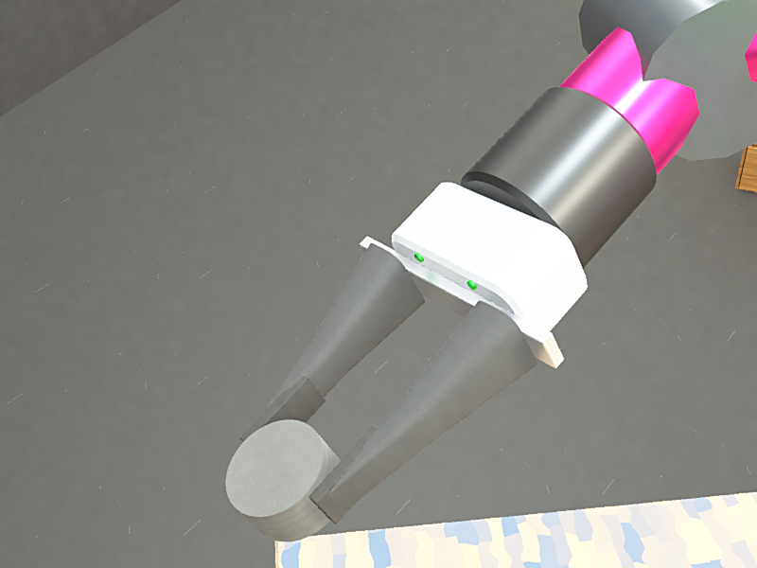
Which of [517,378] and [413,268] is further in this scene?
[413,268]

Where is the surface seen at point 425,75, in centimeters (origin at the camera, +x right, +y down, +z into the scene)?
(14.0, -62.6, 306.3)

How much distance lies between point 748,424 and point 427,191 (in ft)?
3.269

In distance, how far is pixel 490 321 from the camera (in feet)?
1.357

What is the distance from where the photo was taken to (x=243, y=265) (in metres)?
2.316

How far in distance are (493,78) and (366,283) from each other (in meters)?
2.672

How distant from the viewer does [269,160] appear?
2685 mm

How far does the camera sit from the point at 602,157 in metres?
0.442

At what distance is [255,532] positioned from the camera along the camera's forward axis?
1.713 metres

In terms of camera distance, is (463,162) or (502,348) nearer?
(502,348)

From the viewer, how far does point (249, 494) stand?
16.41 inches

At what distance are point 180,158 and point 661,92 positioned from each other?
2352 mm

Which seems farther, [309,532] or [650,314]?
[650,314]

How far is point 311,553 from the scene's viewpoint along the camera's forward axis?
59.2 centimetres

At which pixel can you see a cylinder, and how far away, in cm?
[280, 479], 41.5 cm

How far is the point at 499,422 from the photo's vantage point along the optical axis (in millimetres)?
1903

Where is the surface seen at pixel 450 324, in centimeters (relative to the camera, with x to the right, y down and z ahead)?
(15.1, 8.4, 213.4)

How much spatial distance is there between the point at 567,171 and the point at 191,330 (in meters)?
1.769
